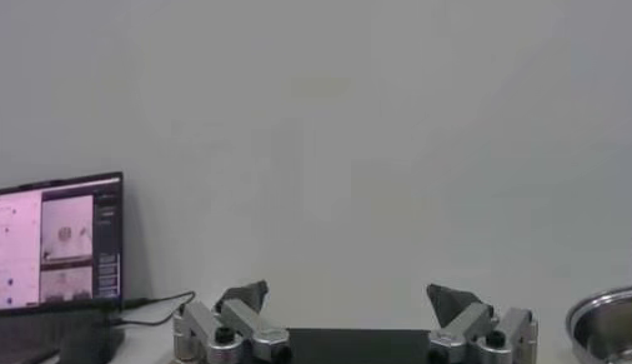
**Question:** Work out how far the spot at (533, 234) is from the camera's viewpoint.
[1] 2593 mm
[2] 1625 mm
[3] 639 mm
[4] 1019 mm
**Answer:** 3

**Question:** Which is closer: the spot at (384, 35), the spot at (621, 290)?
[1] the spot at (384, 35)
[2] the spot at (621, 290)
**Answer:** 2

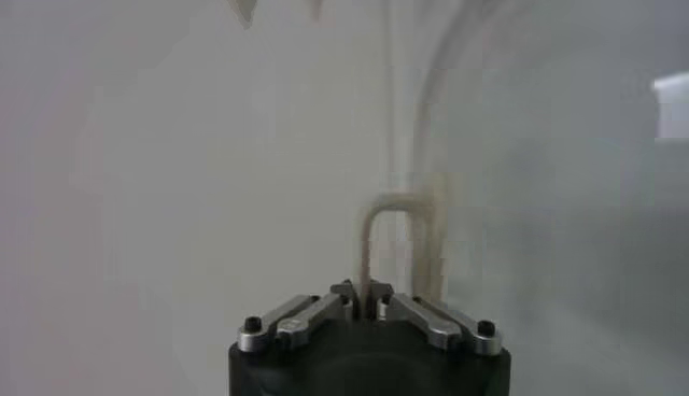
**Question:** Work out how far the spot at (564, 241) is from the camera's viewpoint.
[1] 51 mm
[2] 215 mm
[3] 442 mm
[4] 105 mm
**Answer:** 2

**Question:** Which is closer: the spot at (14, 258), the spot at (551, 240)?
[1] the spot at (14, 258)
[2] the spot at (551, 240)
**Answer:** 2

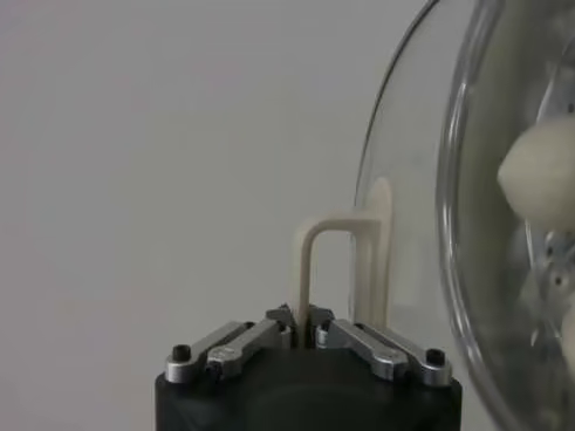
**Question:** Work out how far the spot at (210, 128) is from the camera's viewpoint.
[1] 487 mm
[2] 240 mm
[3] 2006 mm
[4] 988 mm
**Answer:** 1

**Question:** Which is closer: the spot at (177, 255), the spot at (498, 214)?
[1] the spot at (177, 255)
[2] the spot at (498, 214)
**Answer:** 2

